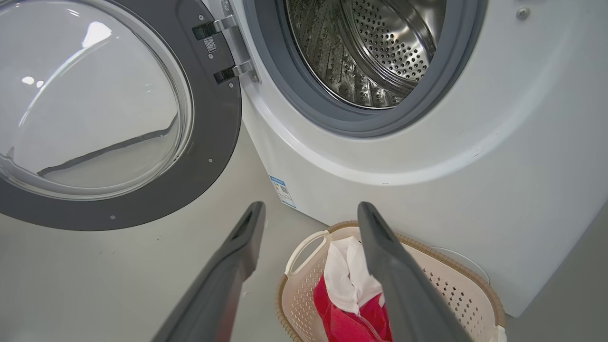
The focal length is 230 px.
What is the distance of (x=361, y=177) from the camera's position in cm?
42.4

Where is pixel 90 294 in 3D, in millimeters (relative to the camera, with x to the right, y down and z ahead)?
(-643, 374, 668)

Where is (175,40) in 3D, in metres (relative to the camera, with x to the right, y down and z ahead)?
(-0.211, -0.215, 0.375)

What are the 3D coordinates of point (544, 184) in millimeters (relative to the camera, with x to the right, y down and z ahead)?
(241, 14, 225)

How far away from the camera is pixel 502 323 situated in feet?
0.904

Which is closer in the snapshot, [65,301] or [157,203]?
[157,203]

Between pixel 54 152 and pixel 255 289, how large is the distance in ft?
1.537

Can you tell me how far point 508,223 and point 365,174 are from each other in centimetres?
20.8

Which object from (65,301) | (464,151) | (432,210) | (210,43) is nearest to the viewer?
(464,151)

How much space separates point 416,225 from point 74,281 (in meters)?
1.009

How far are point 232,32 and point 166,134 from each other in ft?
0.735

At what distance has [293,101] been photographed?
44.6cm

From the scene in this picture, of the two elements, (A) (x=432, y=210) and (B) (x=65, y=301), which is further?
(B) (x=65, y=301)

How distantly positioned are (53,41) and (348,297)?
57.4 cm

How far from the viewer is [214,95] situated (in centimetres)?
44.1

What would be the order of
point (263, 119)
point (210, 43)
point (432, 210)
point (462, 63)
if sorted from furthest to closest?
point (263, 119) > point (210, 43) > point (432, 210) > point (462, 63)

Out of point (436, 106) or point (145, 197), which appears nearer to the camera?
point (436, 106)

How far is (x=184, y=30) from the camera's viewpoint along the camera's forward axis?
0.377m

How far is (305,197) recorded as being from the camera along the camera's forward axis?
2.042 ft

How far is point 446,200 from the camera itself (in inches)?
12.53

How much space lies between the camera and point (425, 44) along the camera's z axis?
56.5cm

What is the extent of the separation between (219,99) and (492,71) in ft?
1.374

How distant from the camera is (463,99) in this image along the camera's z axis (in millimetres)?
248
